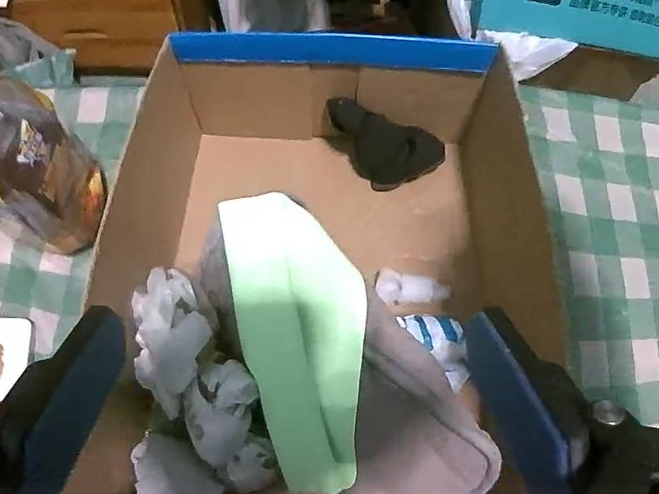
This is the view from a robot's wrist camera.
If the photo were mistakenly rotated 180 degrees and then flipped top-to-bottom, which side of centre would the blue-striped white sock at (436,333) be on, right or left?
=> left
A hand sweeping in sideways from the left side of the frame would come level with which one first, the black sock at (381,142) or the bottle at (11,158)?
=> the bottle
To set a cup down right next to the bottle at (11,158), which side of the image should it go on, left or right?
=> left
